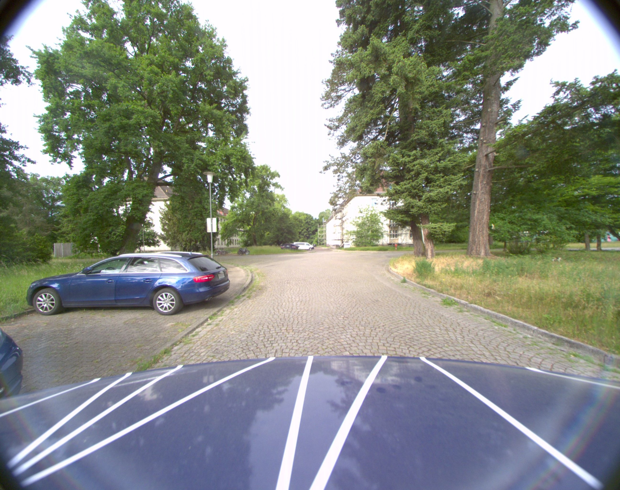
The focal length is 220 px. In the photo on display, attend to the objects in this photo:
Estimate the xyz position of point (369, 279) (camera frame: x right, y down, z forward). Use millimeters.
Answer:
(2664, 1466, 9933)

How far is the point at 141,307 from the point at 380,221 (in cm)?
3847

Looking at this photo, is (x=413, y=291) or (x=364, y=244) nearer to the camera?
(x=413, y=291)

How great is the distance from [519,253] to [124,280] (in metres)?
21.2

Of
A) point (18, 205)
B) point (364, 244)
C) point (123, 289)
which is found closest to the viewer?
point (123, 289)

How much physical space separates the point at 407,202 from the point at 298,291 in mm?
8320

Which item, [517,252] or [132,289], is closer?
[132,289]

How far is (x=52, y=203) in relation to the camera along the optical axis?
6222 centimetres

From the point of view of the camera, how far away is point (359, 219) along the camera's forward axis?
4172 centimetres

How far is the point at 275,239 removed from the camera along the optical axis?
70.6 meters

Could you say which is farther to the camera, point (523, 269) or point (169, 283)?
point (523, 269)

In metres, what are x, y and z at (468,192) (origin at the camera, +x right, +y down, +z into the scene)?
(10.89, -3.78, 15.03)

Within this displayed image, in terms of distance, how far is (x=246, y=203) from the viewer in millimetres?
52506

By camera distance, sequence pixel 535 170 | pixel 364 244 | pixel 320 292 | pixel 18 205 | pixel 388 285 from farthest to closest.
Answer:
1. pixel 364 244
2. pixel 18 205
3. pixel 535 170
4. pixel 388 285
5. pixel 320 292

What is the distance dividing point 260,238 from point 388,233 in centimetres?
3061

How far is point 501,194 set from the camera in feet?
49.9

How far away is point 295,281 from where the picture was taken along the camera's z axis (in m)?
9.95

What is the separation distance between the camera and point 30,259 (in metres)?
17.6

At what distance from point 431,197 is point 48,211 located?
298 ft

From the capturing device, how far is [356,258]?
74.5ft

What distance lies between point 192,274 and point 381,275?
904 cm

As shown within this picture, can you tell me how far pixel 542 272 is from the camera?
690 cm

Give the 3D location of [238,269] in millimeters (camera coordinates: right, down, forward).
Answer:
(-5115, 1516, 15312)
